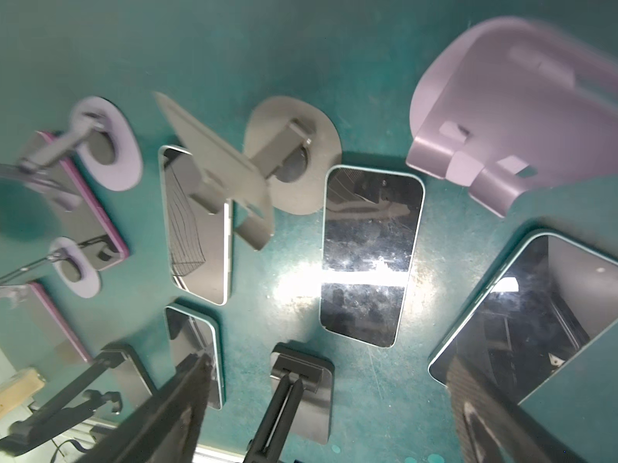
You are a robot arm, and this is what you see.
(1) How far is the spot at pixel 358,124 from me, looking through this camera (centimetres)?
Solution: 18.5 centimetres
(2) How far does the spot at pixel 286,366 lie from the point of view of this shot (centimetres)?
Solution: 27.2 centimetres
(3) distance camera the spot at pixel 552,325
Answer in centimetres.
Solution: 17.7 centimetres
